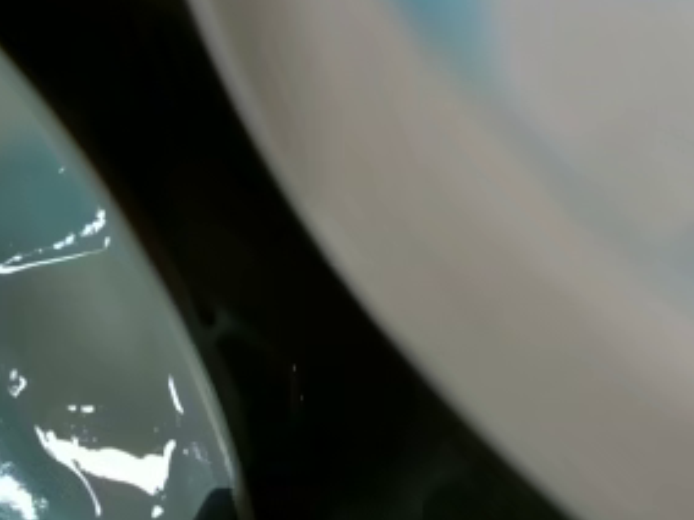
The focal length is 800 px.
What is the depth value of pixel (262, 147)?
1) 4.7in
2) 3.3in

2) 3.3in

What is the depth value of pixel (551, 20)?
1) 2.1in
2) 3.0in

2) 3.0in

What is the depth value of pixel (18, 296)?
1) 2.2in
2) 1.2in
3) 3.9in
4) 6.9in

3) 3.9in

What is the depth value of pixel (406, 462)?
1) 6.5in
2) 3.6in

2) 3.6in

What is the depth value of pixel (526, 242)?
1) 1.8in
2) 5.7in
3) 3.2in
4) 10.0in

3) 3.2in

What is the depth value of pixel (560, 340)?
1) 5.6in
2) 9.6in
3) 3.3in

3) 3.3in

